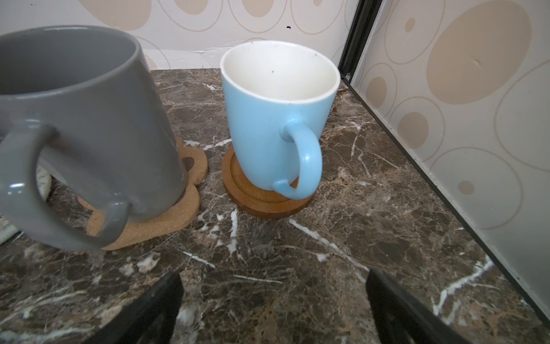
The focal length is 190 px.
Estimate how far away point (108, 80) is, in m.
0.09
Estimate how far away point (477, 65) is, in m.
0.24
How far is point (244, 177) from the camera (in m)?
0.20
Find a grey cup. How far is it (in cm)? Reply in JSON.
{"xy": [83, 116], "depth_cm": 9.2}
